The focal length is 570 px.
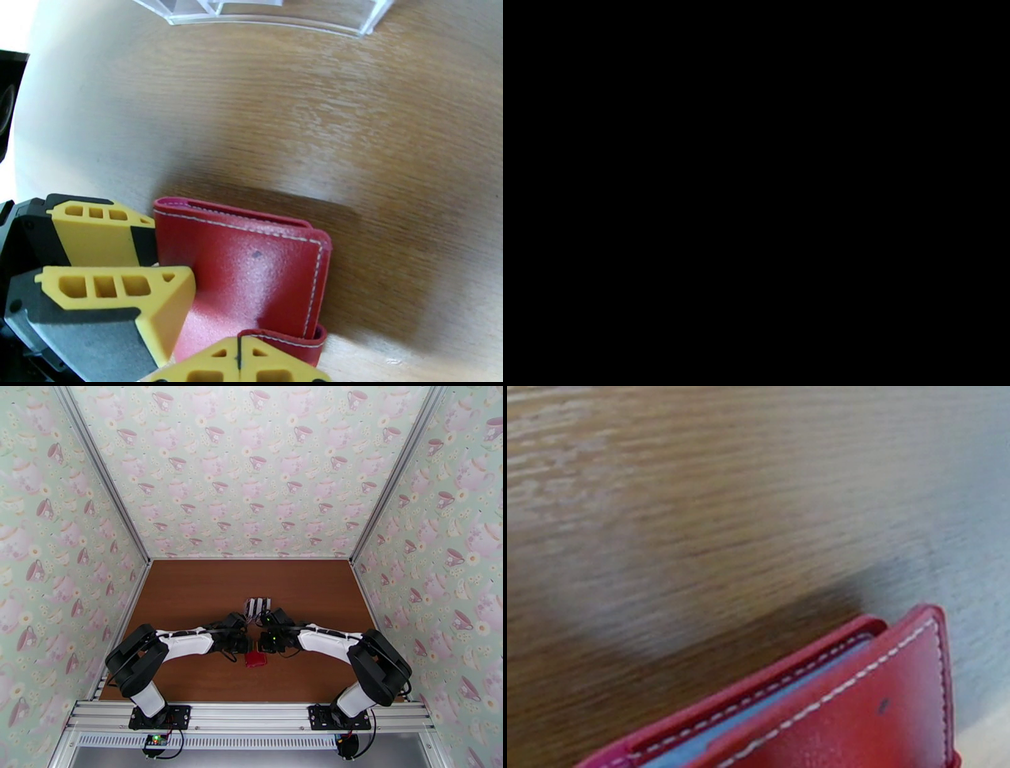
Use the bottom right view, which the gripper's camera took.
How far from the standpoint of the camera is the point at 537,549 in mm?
74

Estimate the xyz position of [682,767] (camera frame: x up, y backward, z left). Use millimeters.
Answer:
(-27, -77, 10)

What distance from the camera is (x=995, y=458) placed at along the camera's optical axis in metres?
0.134

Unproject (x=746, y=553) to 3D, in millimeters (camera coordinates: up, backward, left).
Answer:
(4, -93, 2)

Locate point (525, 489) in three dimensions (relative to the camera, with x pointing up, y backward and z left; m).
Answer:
(0.012, -0.072, 0.031)

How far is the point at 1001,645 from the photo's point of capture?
0.145 metres

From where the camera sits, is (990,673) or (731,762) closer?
(731,762)

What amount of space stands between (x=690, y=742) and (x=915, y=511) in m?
0.067

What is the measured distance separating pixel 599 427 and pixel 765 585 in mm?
38

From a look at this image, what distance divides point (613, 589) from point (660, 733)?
2.3 centimetres

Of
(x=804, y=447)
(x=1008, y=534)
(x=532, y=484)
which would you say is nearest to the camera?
(x=532, y=484)

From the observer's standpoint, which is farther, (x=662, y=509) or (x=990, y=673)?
(x=990, y=673)

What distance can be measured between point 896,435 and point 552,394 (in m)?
0.068

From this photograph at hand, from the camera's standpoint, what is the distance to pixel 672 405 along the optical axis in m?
0.083

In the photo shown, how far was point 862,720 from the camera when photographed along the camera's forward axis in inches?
3.78

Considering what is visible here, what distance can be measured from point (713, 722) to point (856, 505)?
0.048 metres

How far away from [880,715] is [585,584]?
5.6cm

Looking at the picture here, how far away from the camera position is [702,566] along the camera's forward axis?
0.292ft

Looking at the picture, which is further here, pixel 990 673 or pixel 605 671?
pixel 990 673

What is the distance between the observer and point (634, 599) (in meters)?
0.083

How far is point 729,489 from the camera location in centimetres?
9.0

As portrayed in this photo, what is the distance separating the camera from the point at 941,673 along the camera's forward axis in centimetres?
11.1

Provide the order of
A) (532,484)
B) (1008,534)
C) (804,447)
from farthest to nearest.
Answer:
(1008,534) → (804,447) → (532,484)
